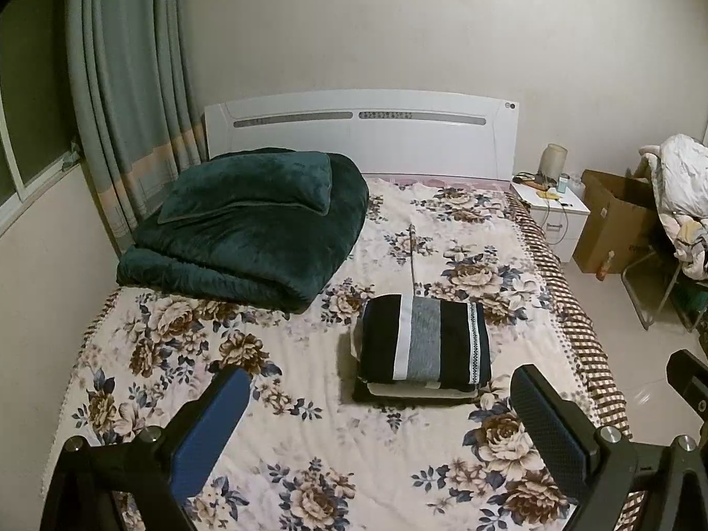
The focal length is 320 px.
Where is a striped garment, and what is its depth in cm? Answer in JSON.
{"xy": [417, 343], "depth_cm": 67.1}
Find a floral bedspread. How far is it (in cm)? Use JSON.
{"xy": [325, 491], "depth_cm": 54.8}
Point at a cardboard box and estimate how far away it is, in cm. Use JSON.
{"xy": [622, 224], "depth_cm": 146.5}
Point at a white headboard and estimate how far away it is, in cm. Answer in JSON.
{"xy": [385, 130], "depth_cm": 156.9}
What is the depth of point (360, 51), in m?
1.335
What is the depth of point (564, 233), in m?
1.573
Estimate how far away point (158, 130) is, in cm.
123.5
